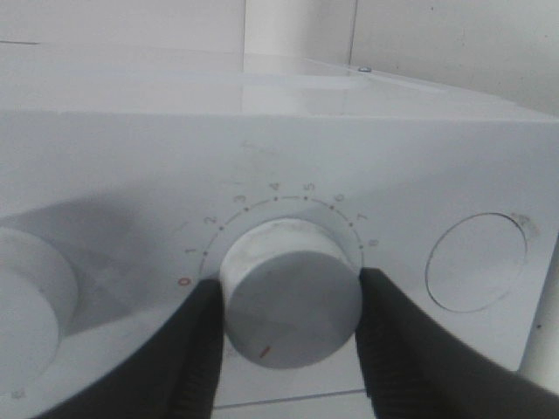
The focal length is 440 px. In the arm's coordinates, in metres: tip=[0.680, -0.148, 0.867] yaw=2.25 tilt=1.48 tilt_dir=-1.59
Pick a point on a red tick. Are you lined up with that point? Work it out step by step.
Red tick: at (267, 351)
Spot straight below the gripper: (280, 306)
Error right in the picture ≈ 0.005 m (measured parallel to the ground, though from here the point appears left of the landing spot)
Error up in the picture ≈ -0.012 m
Picture right, in the arm's axes = (cos(yaw), sin(yaw)) = (cos(2.25), sin(2.25)) = (-0.628, 0.778)
Picture up, in the arm's axes = (-sin(yaw), cos(yaw)) = (-0.778, -0.628)
Move = error right · picture right + error up · picture up = 0.005 · (-0.628, 0.778) + (-0.012) · (-0.778, -0.628) = (0.006, 0.011) m
Goal = tip + move = (0.680, -0.148) + (0.006, 0.011) = (0.686, -0.137) m
Distance to move = √(0.006² + 0.011²) = 0.013 m
Lined up (within 0.02 m)? 0.013 < 0.02, so yes
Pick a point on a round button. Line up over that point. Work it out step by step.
Round button: at (476, 261)
Spot straight below the gripper: (280, 306)
Error right in the picture ≈ -0.005 m (measured parallel to the ground, though from here the point appears right of the landing spot)
Error up in the picture ≈ 0.016 m
Picture right, in the arm's axes = (cos(yaw), sin(yaw)) = (cos(2.25), sin(2.25)) = (-0.628, 0.778)
Picture up, in the arm's axes = (-sin(yaw), cos(yaw)) = (-0.778, -0.628)
Move = error right · picture right + error up · picture up = -0.005 · (-0.628, 0.778) + 0.016 · (-0.778, -0.628) = (-0.009, -0.014) m
Goal = tip + move = (0.680, -0.148) + (-0.009, -0.014) = (0.671, -0.162) m
Distance to move = √((-0.009)² + (-0.014)²) = 0.017 m
Lined up before the move (within 0.02 m)? 0.017 < 0.02, so yes
